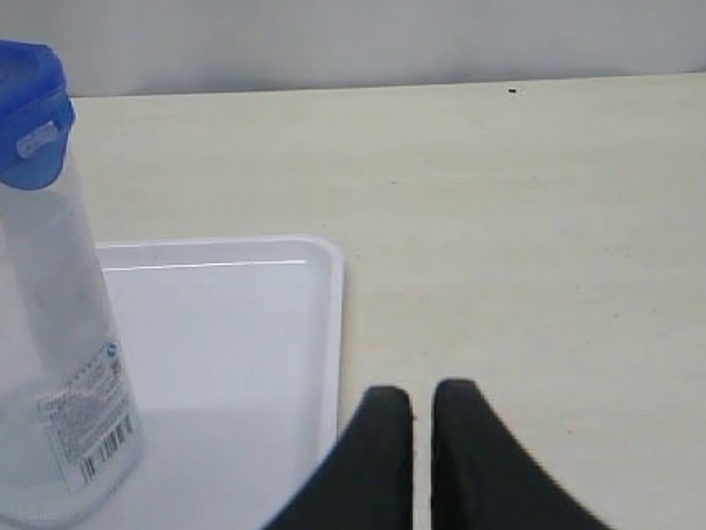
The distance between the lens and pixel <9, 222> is 0.252 metres.
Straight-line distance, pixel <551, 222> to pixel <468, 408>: 0.403 metres.
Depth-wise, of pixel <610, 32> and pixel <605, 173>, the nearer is pixel <605, 173>.
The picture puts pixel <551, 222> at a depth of 0.491 metres.
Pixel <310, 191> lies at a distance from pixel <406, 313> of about 0.144 metres.
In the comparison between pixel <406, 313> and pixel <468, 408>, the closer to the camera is pixel <468, 408>.
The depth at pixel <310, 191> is 0.538 metres.
